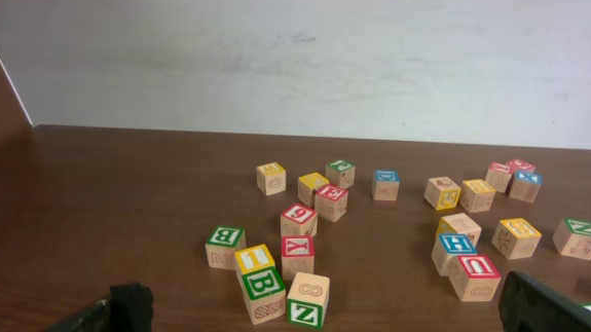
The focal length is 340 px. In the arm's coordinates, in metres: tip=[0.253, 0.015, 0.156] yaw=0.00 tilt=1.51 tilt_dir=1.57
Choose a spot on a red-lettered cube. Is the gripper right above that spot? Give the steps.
Red-lettered cube: at (474, 277)
Where the gripper would land: below the image
Offset right in the image ≈ 0.146 m
Offset up in the image ≈ 0.149 m
Image right, in the arm's axes = (cos(yaw), sin(yaw)) = (cos(0.00), sin(0.00)) = (1.000, 0.000)
Image up, in the arm's axes = (-sin(yaw), cos(yaw)) = (0.000, 1.000)
Move = offset right · image right + offset up · image up = 0.146 · (1.000, 0.000) + 0.149 · (0.000, 1.000) = (0.146, 0.149) m
Target = tip + move = (0.253, 0.015) + (0.146, 0.149) = (0.399, 0.164) m
Length of the move = √(0.146² + 0.149²) = 0.209 m
Lined up (within 0.02 m)? 0.209 ≥ 0.02, so no
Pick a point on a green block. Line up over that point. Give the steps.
Green block: at (305, 312)
Where the gripper would land: below the image
Offset right in the image ≈ -0.003 m
Offset up in the image ≈ 0.116 m
Image right, in the arm's axes = (cos(yaw), sin(yaw)) = (cos(0.00), sin(0.00)) = (1.000, 0.000)
Image up, in the arm's axes = (-sin(yaw), cos(yaw)) = (0.000, 1.000)
Move = offset right · image right + offset up · image up = -0.003 · (1.000, 0.000) + 0.116 · (0.000, 1.000) = (-0.003, 0.116) m
Target = tip + move = (0.253, 0.015) + (-0.003, 0.116) = (0.250, 0.131) m
Length of the move = √((-0.003)² + 0.116²) = 0.116 m
Lined up before moving (within 0.02 m)? 0.116 ≥ 0.02, so no
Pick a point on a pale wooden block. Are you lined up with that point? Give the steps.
Pale wooden block: at (577, 235)
Where the gripper would land: below the image
Offset right in the image ≈ 0.283 m
Offset up in the image ≈ 0.213 m
Image right, in the arm's axes = (cos(yaw), sin(yaw)) = (cos(0.00), sin(0.00)) = (1.000, 0.000)
Image up, in the arm's axes = (-sin(yaw), cos(yaw)) = (0.000, 1.000)
Move = offset right · image right + offset up · image up = 0.283 · (1.000, 0.000) + 0.213 · (0.000, 1.000) = (0.283, 0.213) m
Target = tip + move = (0.253, 0.015) + (0.283, 0.213) = (0.536, 0.228) m
Length of the move = √(0.283² + 0.213²) = 0.354 m
Lined up (within 0.02 m)? 0.354 ≥ 0.02, so no
